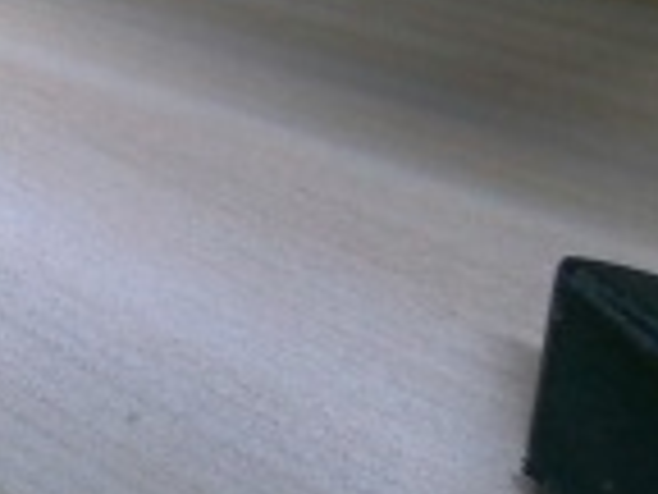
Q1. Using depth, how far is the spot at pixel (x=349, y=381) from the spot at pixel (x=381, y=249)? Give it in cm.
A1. approx. 1.7 centimeters

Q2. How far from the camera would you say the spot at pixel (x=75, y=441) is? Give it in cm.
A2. approx. 11.0 centimeters

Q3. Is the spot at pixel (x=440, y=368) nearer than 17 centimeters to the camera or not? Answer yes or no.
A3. yes

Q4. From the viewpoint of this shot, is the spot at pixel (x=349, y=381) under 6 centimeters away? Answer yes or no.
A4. no

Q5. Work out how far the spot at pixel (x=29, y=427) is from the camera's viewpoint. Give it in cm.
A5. approx. 11.1 centimeters

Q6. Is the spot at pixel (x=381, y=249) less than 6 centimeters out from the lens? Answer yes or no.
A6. no

